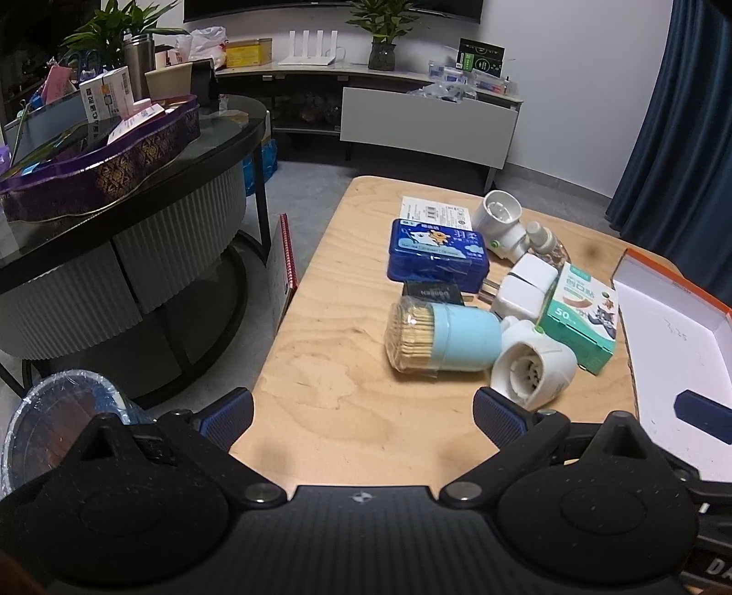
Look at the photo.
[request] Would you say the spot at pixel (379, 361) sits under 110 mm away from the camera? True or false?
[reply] False.
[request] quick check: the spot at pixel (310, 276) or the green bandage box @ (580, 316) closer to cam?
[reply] The green bandage box @ (580, 316).
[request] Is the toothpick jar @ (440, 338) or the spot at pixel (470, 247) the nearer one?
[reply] The toothpick jar @ (440, 338).
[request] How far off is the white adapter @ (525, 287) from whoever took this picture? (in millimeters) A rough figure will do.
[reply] 260 mm.
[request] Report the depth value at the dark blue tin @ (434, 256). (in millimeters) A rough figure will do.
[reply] 273 mm.
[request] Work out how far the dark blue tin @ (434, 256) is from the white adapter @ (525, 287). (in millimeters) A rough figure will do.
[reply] 81 mm.
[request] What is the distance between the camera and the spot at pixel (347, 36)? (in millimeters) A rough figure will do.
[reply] 1061 mm.
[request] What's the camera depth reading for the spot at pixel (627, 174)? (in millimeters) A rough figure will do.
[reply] 1114 mm.
